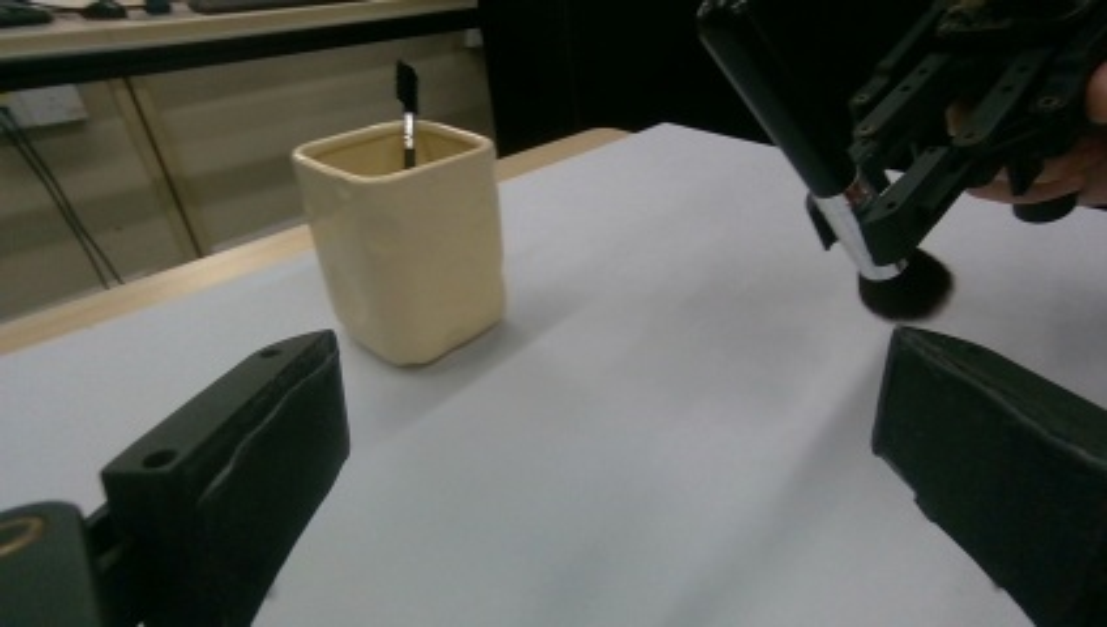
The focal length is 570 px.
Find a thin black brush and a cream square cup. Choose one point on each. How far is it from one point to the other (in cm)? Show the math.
Thin black brush: at (408, 97), depth ≈ 31.3 cm
Cream square cup: at (405, 249), depth ≈ 26.2 cm
Difference across the image ≈ 9.1 cm
Depth difference = 31.3 - 26.2 = 5.1 cm
Total distance = sqrt(difference across the image^2 + depth difference^2) = sqrt(9.1^2 + 5.1^2) = 10.4 cm
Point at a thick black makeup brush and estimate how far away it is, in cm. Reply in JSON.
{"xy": [781, 105], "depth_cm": 16.9}
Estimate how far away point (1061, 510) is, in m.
0.062
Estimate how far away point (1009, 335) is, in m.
0.319
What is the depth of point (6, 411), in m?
0.285
